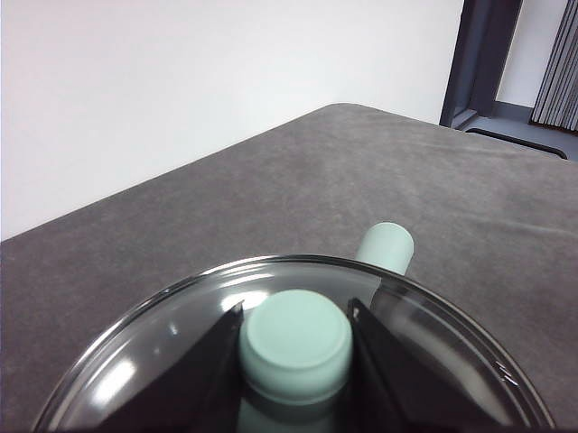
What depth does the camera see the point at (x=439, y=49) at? 116.0 cm
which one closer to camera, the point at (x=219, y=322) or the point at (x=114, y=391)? the point at (x=219, y=322)
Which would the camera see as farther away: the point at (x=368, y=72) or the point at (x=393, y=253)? the point at (x=368, y=72)
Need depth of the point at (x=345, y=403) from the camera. 10.1 cm
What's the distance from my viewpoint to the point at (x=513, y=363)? 14.2 cm
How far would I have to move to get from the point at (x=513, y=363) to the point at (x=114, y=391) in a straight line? 13.8 cm
